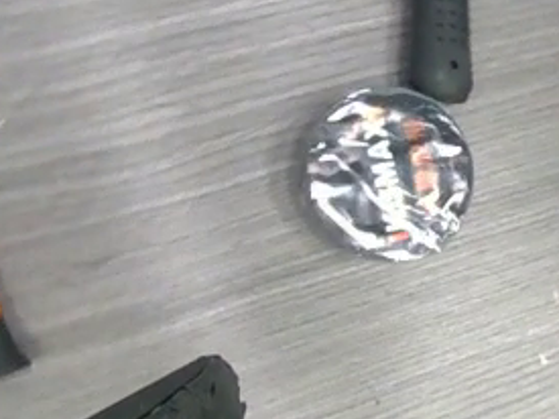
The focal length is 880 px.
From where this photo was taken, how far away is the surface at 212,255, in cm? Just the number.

28.2

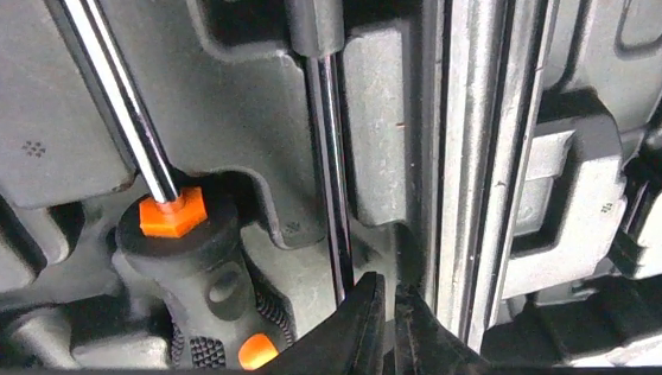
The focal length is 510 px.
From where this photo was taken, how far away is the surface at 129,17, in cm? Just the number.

8.5

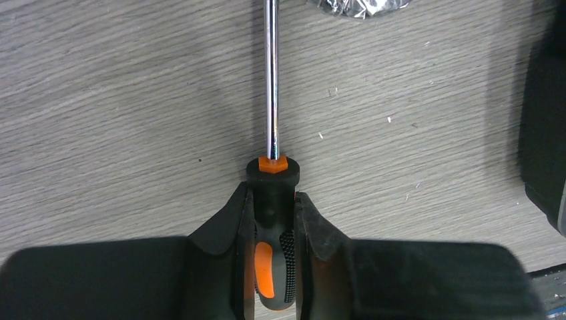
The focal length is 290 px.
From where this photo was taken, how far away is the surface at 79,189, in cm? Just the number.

14.2

